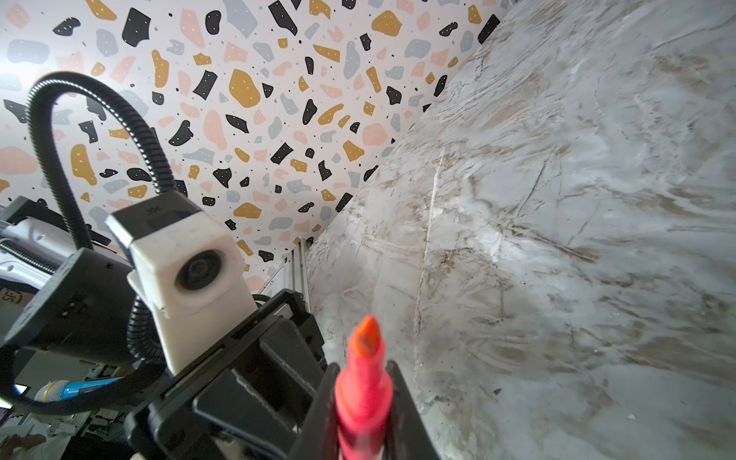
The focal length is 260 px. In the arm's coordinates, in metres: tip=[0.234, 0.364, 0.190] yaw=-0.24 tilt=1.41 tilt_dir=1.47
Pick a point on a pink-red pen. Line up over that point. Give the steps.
Pink-red pen: at (363, 382)
Where the gripper would land: below the picture
Error right in the picture ≈ 0.024 m
Error up in the picture ≈ -0.016 m, after correcting for the viewing angle (in raw pixels, the point is above the landing spot)
Picture right, in the arm's axes = (cos(yaw), sin(yaw)) = (cos(-0.24), sin(-0.24)) = (0.971, -0.238)
Picture up, in the arm's axes = (-sin(yaw), cos(yaw)) = (0.238, 0.971)
Move = error right × picture right + error up × picture up = 0.024 × (0.971, -0.238) + (-0.016) × (0.238, 0.971) = (0.019, -0.021) m
New position = tip + move = (0.234, 0.364) + (0.019, -0.021) = (0.253, 0.343) m
Length of the move = √(0.019² + (-0.021)²) = 0.028 m
Already lined up (within 0.02 m)? 0.028 ≥ 0.02, so no
